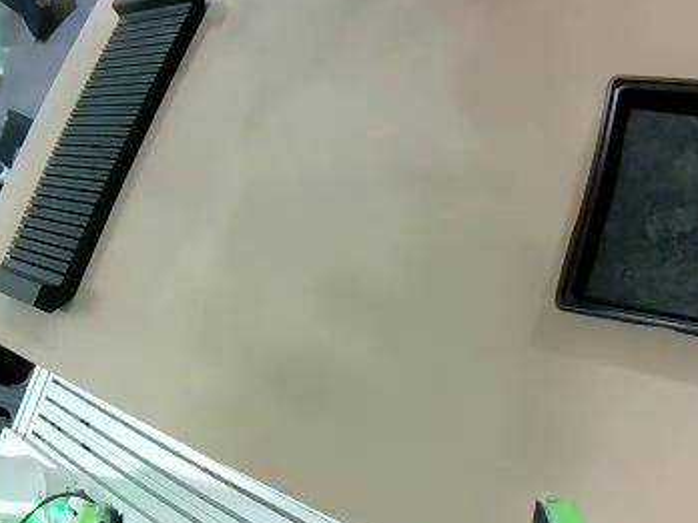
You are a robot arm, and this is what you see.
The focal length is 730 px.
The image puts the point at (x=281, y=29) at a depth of 82 cm.
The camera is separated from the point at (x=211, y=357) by 68 cm.
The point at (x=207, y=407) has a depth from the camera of 66 cm.
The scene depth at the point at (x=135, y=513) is 86 cm.
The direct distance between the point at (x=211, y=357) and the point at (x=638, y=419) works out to 40 cm.
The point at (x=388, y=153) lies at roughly 66 cm from the camera.
